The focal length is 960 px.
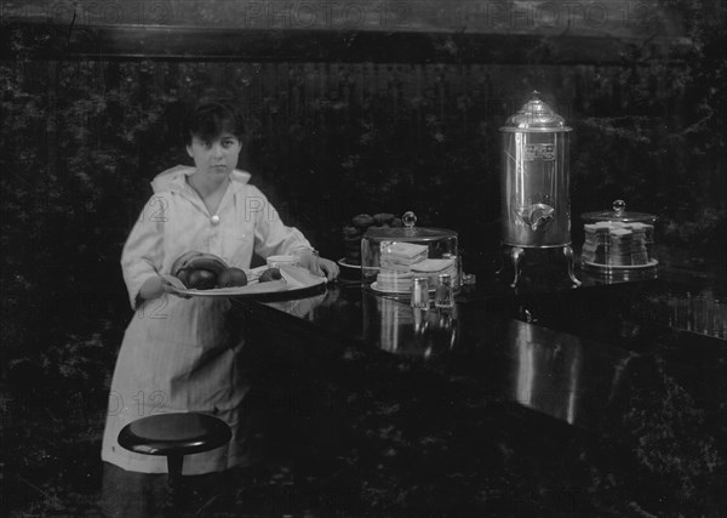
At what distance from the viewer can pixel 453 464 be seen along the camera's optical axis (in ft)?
9.94

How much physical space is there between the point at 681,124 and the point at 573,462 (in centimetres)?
215

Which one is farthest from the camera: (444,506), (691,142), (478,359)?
(691,142)

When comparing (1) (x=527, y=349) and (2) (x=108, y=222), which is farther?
(2) (x=108, y=222)

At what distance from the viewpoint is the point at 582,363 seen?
2.35 meters

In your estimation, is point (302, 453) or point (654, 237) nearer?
point (302, 453)

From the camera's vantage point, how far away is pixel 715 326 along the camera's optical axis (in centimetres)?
302

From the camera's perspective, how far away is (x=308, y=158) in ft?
12.0

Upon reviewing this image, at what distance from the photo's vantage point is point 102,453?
11.2ft

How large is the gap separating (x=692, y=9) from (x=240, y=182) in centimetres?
227

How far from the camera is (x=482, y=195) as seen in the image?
401 cm

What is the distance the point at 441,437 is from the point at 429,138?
1.34 metres

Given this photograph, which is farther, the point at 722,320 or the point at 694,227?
the point at 694,227

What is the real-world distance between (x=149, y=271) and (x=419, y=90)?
128 centimetres

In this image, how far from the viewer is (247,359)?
343 centimetres

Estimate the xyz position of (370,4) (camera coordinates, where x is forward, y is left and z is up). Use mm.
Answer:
(3674, -26, 977)

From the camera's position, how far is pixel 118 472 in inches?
133

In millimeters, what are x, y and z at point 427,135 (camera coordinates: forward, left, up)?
(3846, -256, 497)

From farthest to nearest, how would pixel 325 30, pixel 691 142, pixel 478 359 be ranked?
pixel 691 142 > pixel 325 30 > pixel 478 359

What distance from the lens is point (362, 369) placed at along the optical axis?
8.45 feet

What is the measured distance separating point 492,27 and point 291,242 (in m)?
1.22

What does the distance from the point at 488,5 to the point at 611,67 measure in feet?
2.17

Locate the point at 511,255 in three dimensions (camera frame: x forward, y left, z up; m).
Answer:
(3.41, -0.53, 0.01)
